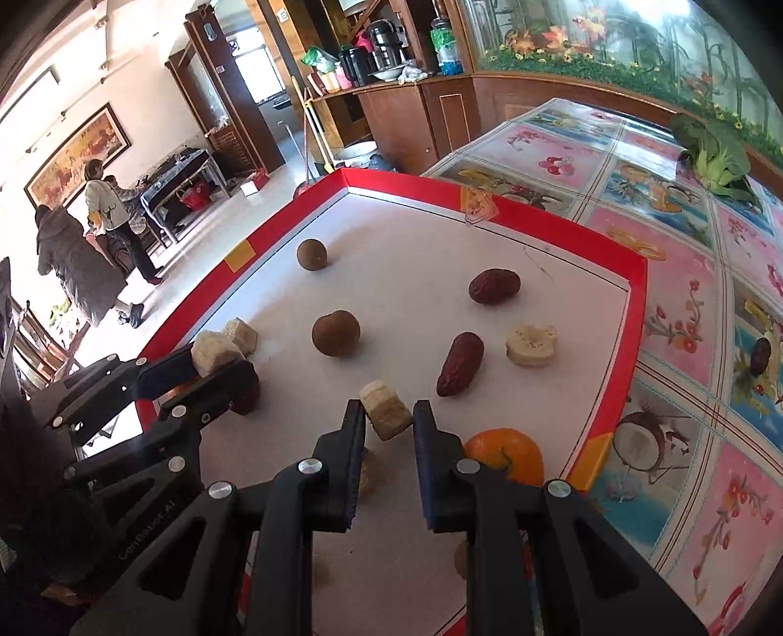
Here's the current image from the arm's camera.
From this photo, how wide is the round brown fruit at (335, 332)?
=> Edge to edge, the round brown fruit at (335, 332) spans 0.025 metres.
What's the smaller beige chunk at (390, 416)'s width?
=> The estimated width of the smaller beige chunk at (390, 416) is 0.013 metres.
